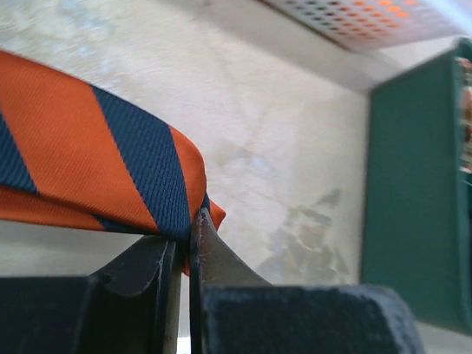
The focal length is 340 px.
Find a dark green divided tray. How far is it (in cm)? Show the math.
Position in the image: (416, 232)
Edges: (420, 65), (420, 320)
Size in the image = 320 - 65 = 255 px
Actual size ≈ 20.5 cm
Distance = focal length × actual size / size in the image = 340 × 20.5 / 255 = 27.3 cm
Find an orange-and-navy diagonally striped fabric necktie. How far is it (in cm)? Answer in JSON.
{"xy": [30, 144], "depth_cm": 9.7}
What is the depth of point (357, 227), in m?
0.295
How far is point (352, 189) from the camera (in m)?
0.301
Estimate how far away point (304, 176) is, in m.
0.274
